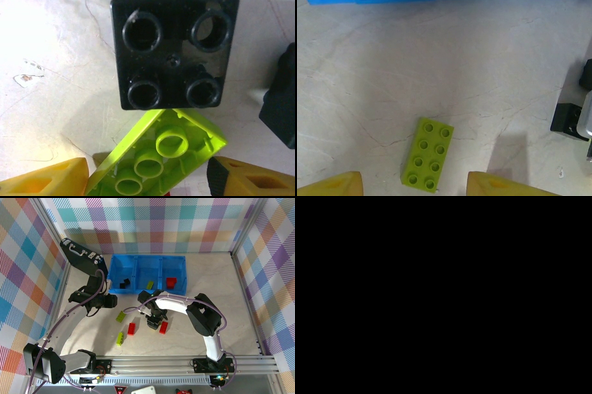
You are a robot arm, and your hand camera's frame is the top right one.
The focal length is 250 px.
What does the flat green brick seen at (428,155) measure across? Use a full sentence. For the flat green brick seen at (428,155), the width is 3.4 cm.
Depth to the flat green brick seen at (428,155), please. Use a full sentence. The flat green brick seen at (428,155) sits 22.9 cm from the camera.
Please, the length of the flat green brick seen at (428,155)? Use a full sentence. Measured end to end, the flat green brick seen at (428,155) is approximately 6.3 cm.
